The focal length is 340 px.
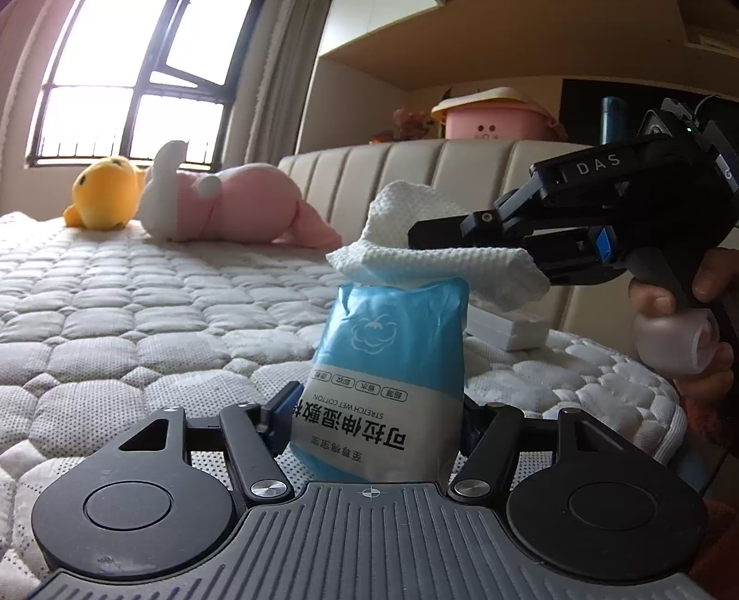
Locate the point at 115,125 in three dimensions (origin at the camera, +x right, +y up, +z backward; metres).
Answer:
(-1.550, 1.094, -1.465)

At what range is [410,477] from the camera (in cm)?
9.5

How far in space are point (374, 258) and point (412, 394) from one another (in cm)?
5.1

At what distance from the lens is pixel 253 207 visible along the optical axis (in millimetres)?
740

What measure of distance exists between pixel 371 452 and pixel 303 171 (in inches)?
49.63

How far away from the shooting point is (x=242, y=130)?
6.267 feet

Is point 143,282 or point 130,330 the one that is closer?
point 130,330

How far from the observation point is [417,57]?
120.0cm

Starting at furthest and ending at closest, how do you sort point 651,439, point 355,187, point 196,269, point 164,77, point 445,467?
1. point 164,77
2. point 355,187
3. point 196,269
4. point 651,439
5. point 445,467

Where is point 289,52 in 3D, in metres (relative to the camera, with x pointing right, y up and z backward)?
(-0.526, 1.658, -1.785)

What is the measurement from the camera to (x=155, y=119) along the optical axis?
5.343ft

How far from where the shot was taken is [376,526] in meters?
0.052

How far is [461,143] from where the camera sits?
0.694 m

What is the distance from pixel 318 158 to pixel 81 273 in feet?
3.096

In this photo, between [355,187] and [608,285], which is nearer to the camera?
[608,285]

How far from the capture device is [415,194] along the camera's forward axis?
17.4cm

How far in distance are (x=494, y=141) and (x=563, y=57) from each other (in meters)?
0.745

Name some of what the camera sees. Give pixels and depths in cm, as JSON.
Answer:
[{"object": "pink plush", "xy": [231, 207], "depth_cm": 71.5}, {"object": "white wipe", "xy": [431, 264], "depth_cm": 12.1}, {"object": "quilted bed", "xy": [139, 323], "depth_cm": 25.6}, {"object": "white box", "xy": [503, 328], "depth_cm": 34.0}, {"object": "yellow plush", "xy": [104, 194], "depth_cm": 66.7}, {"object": "padded headboard", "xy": [462, 185], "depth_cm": 68.1}]
